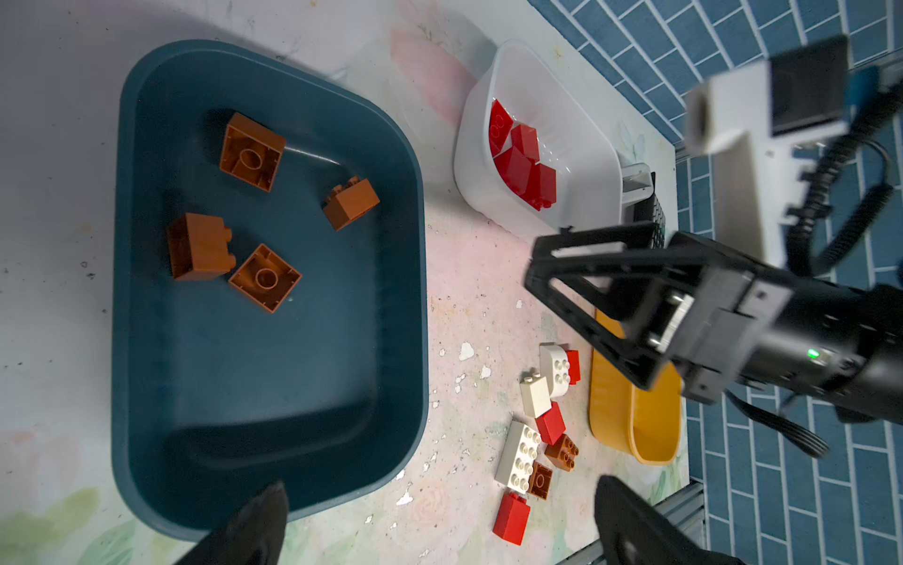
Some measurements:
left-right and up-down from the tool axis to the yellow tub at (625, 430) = 25 cm right, 23 cm down.
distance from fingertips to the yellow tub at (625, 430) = 41 cm.
